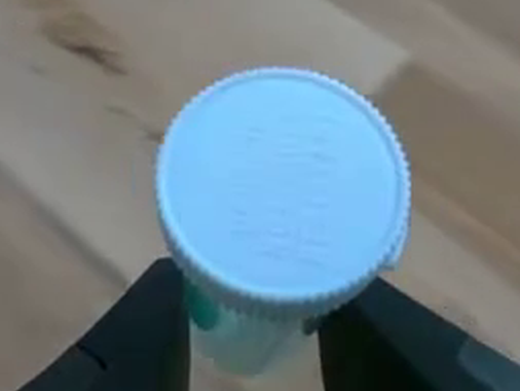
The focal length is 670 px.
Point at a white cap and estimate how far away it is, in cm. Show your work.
Pixel: (284, 190)
Edge pixels: (157, 193), (410, 193)
Apparent size = 410 - 157 = 253 px
True size ~ 2.7 cm
Distance = focal length * true size / apparent size = 670 * 2.7 / 253 = 7.2 cm
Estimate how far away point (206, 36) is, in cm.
18.1
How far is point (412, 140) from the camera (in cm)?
15.8
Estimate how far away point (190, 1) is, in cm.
18.7
